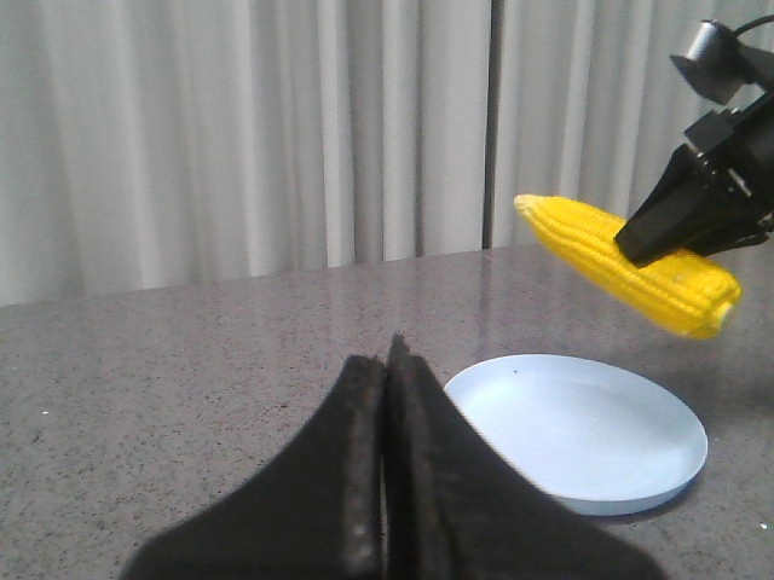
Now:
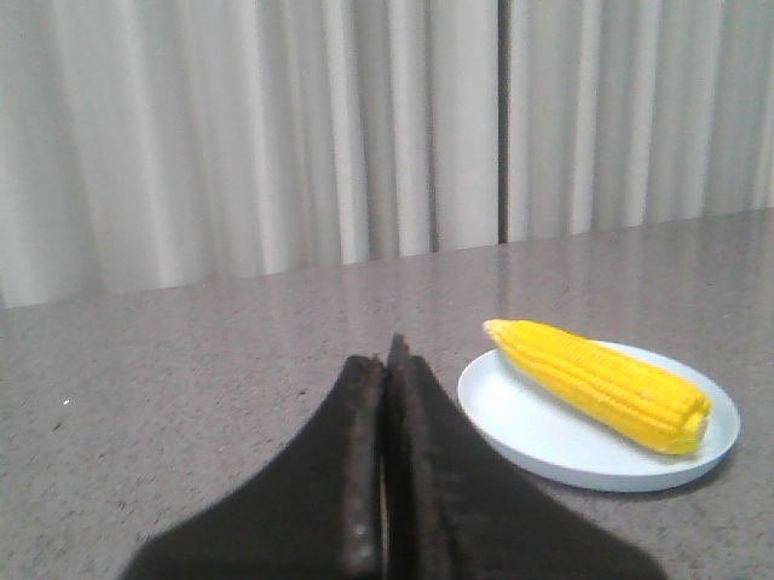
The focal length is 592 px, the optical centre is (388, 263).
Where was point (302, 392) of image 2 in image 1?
[284, 405]
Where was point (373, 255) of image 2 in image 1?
[357, 259]
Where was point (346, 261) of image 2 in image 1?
[331, 265]
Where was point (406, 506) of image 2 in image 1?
on the gripper
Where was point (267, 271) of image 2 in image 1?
[252, 273]
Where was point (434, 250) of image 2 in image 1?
[418, 255]
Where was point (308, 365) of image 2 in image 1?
[290, 376]
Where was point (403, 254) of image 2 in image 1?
[387, 258]
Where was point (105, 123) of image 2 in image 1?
[87, 123]
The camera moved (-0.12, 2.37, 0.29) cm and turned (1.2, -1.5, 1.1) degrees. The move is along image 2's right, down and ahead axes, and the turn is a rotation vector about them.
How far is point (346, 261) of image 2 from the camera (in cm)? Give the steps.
Match in image 1: (331, 265)
Lens distortion: small
Corrected for the turn = (331, 265) rotated by (-1.2, 1.5, -1.1) degrees = (347, 278)
Shift in y = 278 - 261 = 17 px
Pixels from centre = 278 - 263 = 15 px
Depth = (focal length · move down - pixels from centre · move ahead) / shift = (592 · 2.37 - 15 · 0.29) / 17 = (1403.04 - 4.35) / 17 = 1398.69 / 17 = 82.3 cm
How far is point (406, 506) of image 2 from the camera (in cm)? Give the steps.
Match in image 1: it moves with the camera, so can't triangulate
Depth by eye ≈ 8.3 cm
